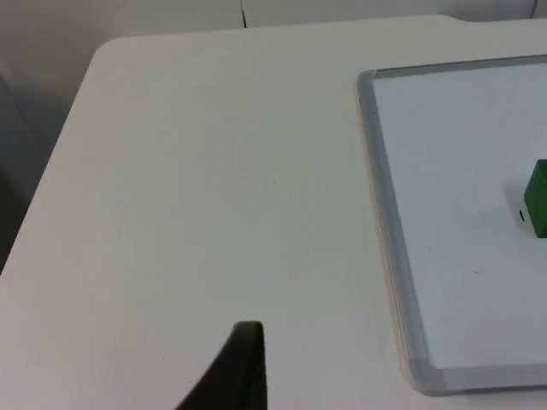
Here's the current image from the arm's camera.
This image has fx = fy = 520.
lens-to-point (360, 140) distance = 56 centimeters
distance point (500, 260) to point (307, 86) = 31 centimeters
point (431, 119)/point (447, 254) farther from lens = Point (431, 119)
point (397, 244)-point (514, 95) closer to camera = Point (397, 244)
deeper of point (307, 86) and point (500, 260) = Point (307, 86)
